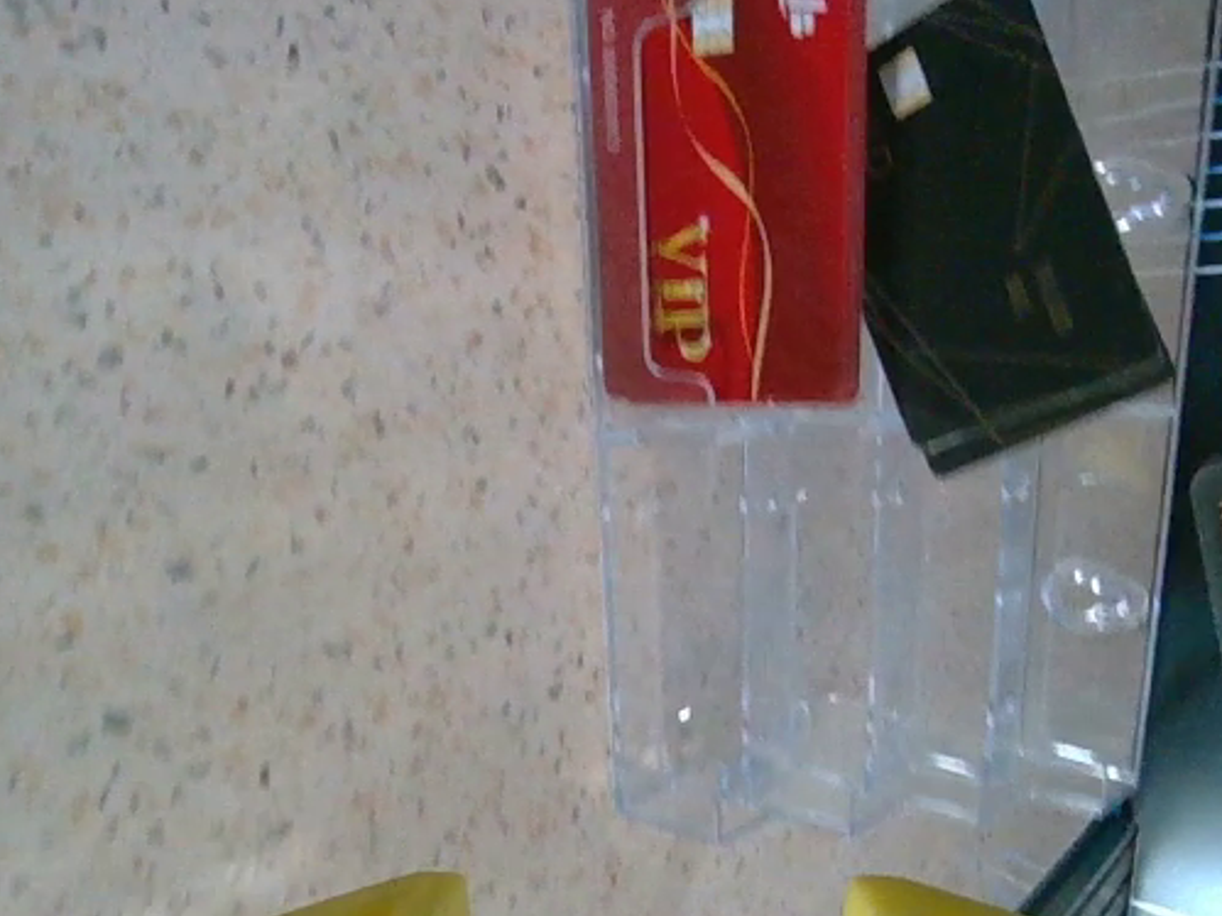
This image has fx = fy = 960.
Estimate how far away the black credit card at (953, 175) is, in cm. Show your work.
True size ≈ 9.0 cm
Opposite edges: (897, 32), (1052, 429)
Size in pixels = √((1052 - 897)² + (429 - 32)²) = 426 px
Distance = focal length · true size / size in pixels = 960 · 9.0 / 426 = 20.3 cm
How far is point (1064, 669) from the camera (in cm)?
49.5
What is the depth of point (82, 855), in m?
0.154
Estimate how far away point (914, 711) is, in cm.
37.2
